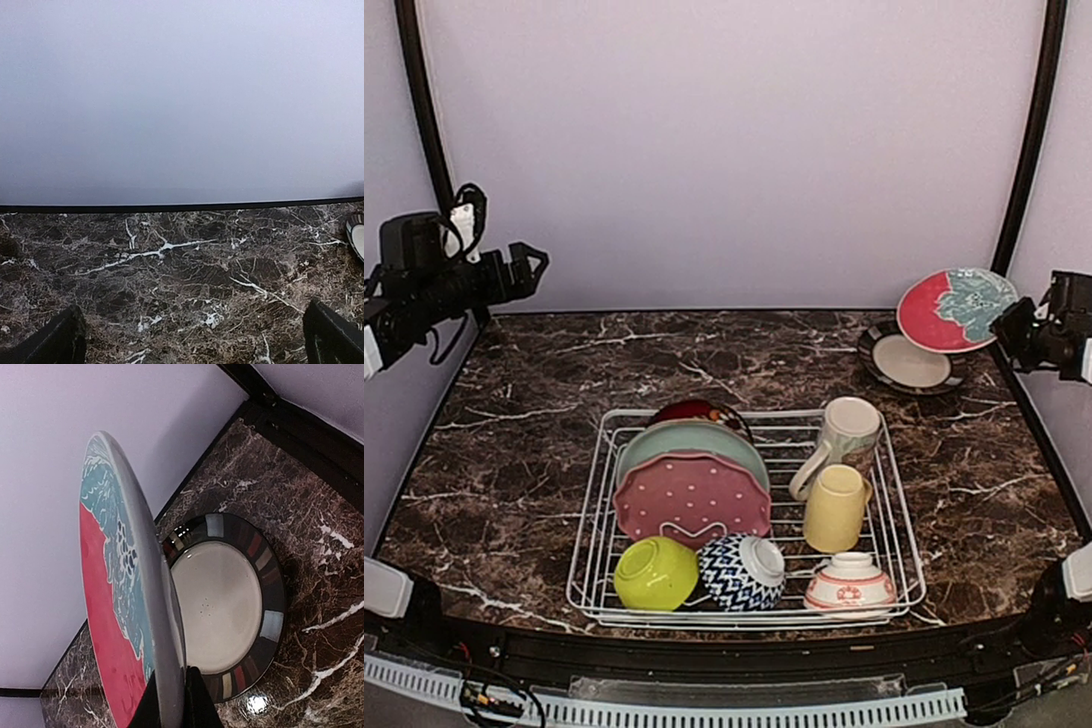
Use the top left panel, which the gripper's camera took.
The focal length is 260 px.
(1) Work out whether the table near (180, 272) or the spot at (114, 302) is the more distant one.
Solution: the table near (180, 272)
(2) distance from camera to the spot at (299, 27)? No need to be exact.
Solution: 357mm
(3) Is the spot at (144, 277) located more distant from the camera compared to the spot at (191, 188)? Return a boolean.
Solution: false
(4) How much distance separates the camera from the spot at (236, 47)? No need to be exact.
Solution: 370mm
(5) Can you tell me which is farther away, the spot at (361, 59) or the spot at (299, 163)?
Solution: the spot at (299, 163)
